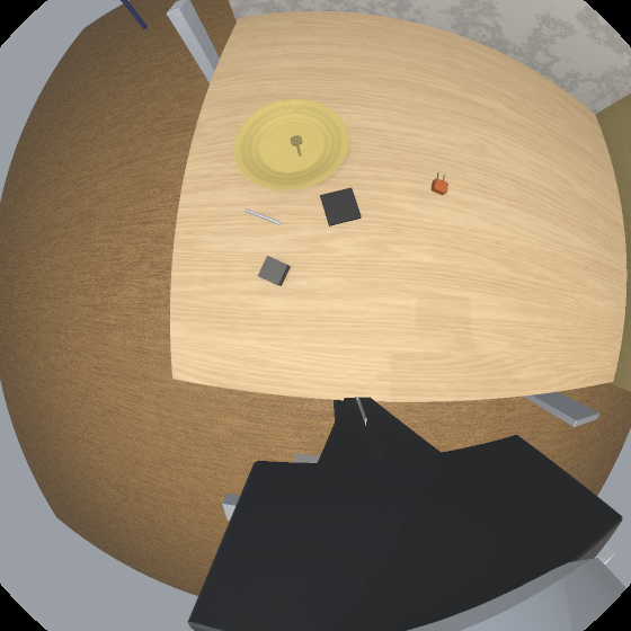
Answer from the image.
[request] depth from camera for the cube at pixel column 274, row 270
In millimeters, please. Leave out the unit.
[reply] 393
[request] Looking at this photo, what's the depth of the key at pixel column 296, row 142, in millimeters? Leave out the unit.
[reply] 396
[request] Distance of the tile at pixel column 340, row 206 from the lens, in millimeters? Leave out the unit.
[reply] 405
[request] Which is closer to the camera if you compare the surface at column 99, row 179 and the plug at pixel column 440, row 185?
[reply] plug at pixel column 440, row 185
